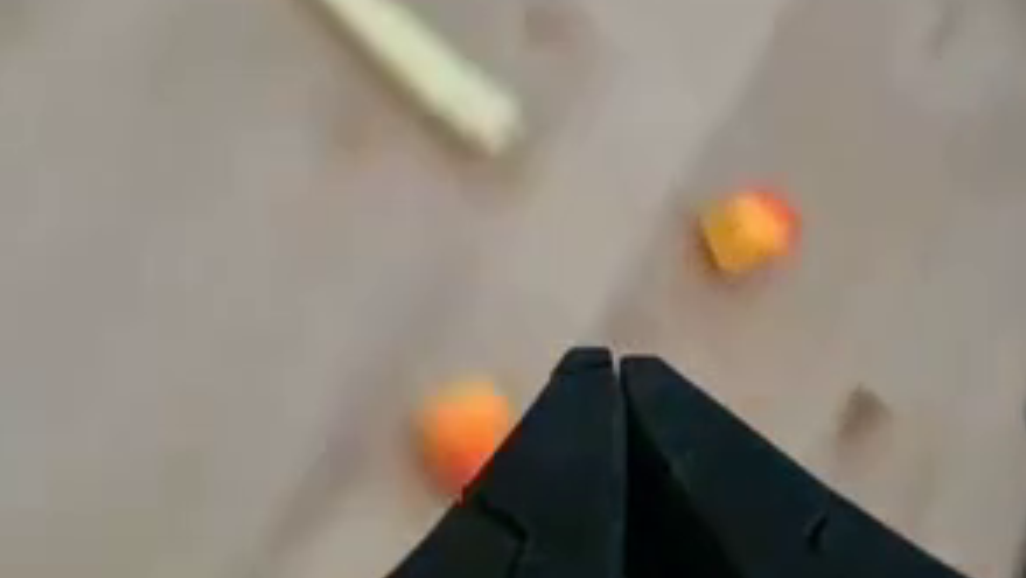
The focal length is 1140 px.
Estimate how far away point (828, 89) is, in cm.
44.0
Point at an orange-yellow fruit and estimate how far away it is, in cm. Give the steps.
Position in the image: (467, 418)
Edge pixels: (427, 463), (499, 391)
Size in pixels = √((499 - 427)² + (463 - 391)²) = 102 px
Physical size ≈ 2.8 cm
Distance = focal length × physical size / size in pixels = 1140 × 2.8 / 102 = 31.3 cm
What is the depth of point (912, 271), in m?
0.43
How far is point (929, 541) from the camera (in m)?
0.40
